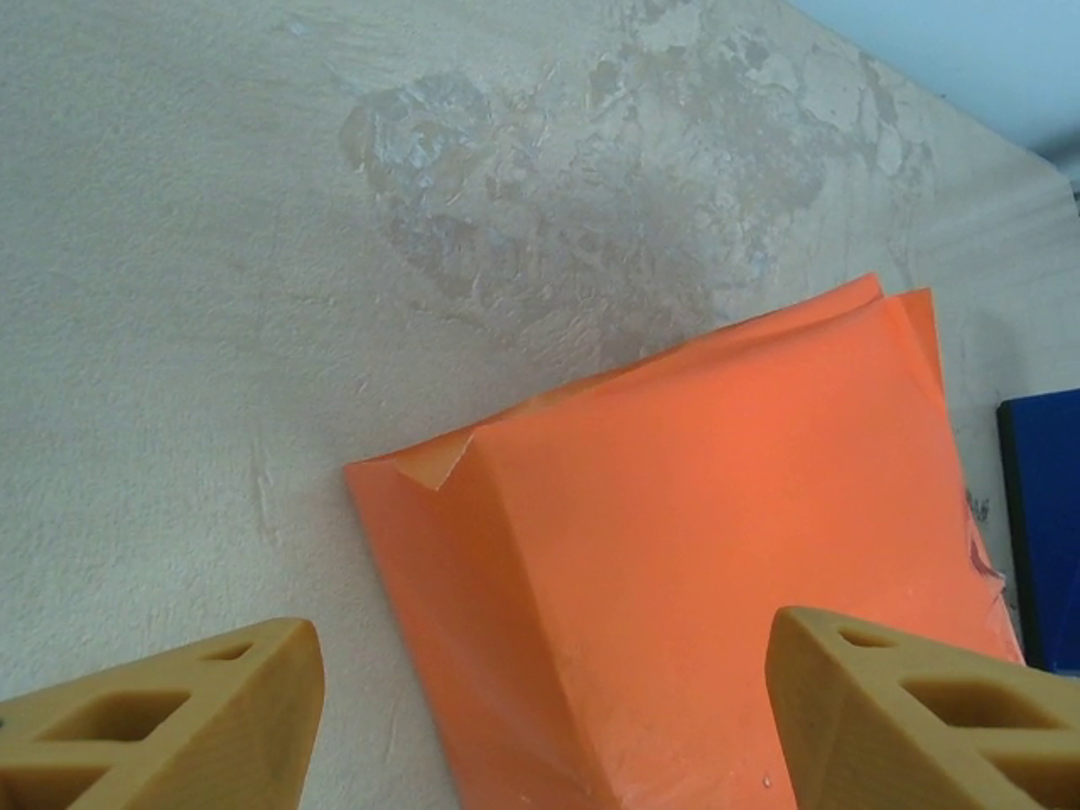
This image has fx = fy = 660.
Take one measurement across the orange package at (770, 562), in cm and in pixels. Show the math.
Physical size ≈ 15.1 cm
Endpoints: (424, 686), (963, 494)
Size in pixels = √((963 - 424)² + (686 - 494)²) = 572 px
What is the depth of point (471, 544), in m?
0.111
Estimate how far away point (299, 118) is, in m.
0.173
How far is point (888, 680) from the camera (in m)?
0.069
